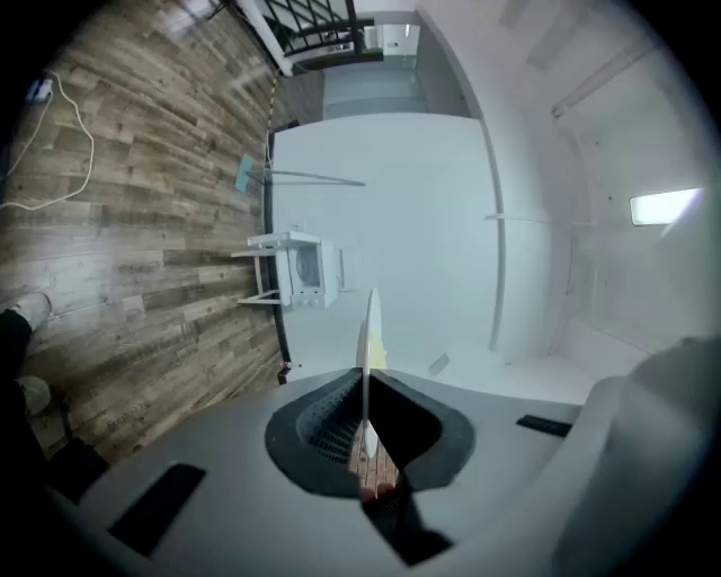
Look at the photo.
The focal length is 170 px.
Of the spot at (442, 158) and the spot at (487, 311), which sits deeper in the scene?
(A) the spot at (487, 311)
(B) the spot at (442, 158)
A
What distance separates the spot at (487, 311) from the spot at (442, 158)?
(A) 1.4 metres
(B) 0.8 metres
A
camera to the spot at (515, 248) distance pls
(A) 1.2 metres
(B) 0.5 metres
A
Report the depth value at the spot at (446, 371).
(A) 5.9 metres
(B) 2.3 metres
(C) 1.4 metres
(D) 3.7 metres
C
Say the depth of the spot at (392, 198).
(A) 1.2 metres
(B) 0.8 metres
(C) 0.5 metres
A
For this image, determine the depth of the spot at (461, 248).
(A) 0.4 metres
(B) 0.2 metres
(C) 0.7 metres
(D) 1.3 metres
D
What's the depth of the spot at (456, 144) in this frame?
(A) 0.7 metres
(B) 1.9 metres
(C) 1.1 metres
C
